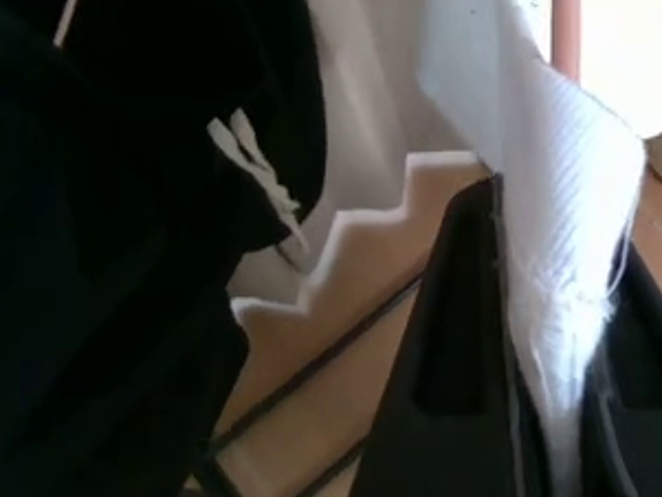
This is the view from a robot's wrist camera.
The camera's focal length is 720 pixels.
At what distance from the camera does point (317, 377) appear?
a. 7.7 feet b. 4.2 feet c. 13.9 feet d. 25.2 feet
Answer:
b
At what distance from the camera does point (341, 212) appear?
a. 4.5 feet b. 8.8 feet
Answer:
a
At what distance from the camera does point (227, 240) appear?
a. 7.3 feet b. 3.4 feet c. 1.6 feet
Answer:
c
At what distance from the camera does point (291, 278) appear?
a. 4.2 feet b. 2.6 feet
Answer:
a
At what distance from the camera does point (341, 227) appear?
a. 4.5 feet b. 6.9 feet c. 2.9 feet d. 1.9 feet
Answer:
a
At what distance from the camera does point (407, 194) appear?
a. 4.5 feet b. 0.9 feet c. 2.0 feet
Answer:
a
